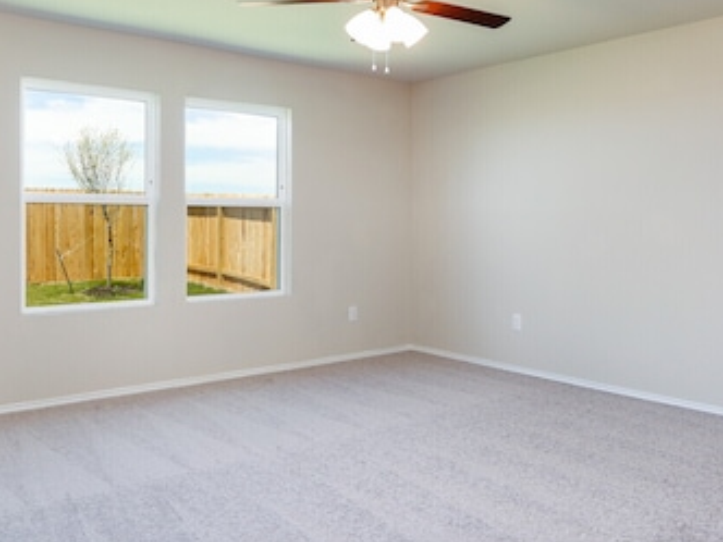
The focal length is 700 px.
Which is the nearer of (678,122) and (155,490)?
(155,490)

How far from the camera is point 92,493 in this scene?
307cm

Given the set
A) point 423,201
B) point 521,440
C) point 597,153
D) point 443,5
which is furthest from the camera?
point 423,201

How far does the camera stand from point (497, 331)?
541cm

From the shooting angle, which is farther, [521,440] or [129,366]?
[129,366]

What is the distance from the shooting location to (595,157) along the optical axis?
464 cm

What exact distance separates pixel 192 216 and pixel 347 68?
1.66 meters

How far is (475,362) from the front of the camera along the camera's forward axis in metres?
5.56

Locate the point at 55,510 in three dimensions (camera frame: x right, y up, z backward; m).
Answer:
(-1.18, -0.92, -2.90)

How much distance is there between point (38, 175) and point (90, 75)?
0.70m

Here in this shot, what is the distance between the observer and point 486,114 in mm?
5382

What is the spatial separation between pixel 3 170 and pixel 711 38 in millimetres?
4242

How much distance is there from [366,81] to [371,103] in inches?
7.1

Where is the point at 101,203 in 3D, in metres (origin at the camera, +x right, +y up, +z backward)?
(-1.67, 0.45, -4.68)

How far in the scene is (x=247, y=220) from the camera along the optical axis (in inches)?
211

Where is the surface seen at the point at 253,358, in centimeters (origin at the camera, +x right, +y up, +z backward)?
(-78, -63, -531)

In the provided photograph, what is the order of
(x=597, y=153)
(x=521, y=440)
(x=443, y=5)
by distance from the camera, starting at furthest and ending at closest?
(x=597, y=153) > (x=521, y=440) > (x=443, y=5)

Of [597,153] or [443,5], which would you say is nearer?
[443,5]

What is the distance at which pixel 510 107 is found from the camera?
5197 millimetres

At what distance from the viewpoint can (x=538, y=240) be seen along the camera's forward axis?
5.05 metres

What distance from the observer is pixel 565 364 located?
16.2 feet

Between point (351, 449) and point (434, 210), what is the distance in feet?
9.22

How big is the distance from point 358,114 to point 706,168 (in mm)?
2763
